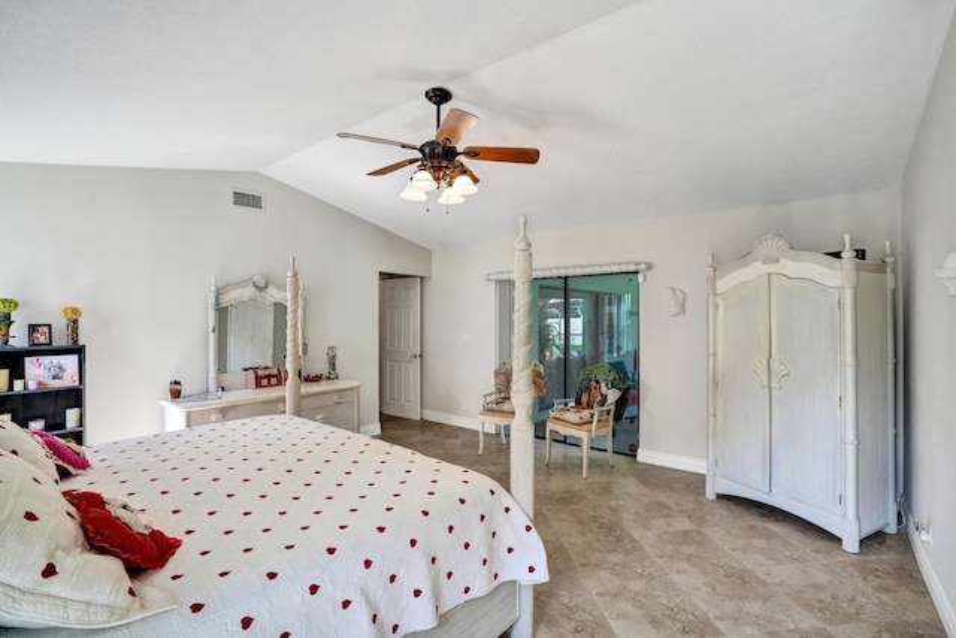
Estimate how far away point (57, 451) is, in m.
2.06
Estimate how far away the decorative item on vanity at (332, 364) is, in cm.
516.8
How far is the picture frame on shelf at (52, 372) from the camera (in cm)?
330.1
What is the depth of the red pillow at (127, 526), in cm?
131.3
